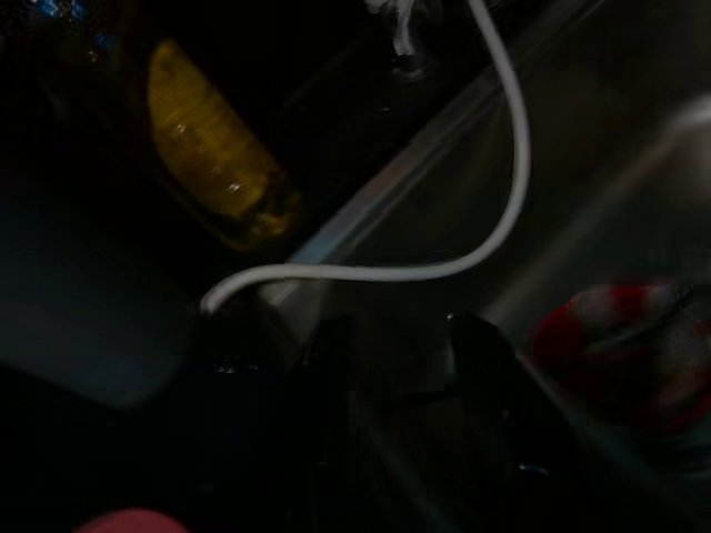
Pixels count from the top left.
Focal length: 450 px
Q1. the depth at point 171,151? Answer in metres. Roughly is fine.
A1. 0.34 m

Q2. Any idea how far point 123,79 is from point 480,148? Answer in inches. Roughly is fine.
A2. 11 in

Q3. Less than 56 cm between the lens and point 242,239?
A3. Yes

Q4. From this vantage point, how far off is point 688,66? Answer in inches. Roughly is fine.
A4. 18 in

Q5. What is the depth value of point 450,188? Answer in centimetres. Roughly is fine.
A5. 40 cm

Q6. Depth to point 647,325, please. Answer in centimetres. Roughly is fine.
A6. 37 cm

